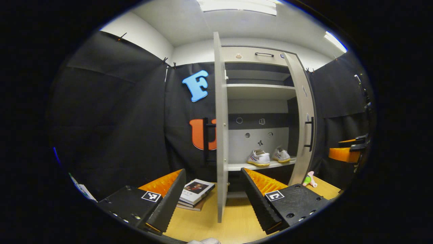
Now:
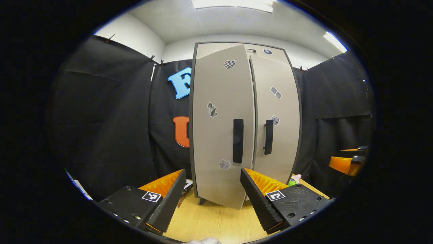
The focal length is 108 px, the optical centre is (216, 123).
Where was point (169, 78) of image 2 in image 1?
[183, 81]
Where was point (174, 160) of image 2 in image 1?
[191, 163]
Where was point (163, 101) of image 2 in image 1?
[179, 103]
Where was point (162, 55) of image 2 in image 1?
[172, 58]
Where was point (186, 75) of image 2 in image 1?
[201, 78]
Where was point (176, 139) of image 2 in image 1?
[193, 142]
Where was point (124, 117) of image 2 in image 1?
[139, 120]
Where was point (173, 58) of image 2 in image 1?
[185, 61]
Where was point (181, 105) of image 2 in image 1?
[197, 108]
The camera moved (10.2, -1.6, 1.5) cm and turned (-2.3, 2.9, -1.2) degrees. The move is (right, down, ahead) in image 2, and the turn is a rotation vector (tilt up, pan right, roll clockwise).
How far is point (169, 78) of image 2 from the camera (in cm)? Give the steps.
Match in image 1: (183, 81)
Lens distortion: too large to triangulate
Depth ~ 90.5 cm
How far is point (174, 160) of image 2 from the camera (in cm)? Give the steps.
Match in image 1: (191, 163)
Lens distortion: too large to triangulate
Depth ~ 91.2 cm
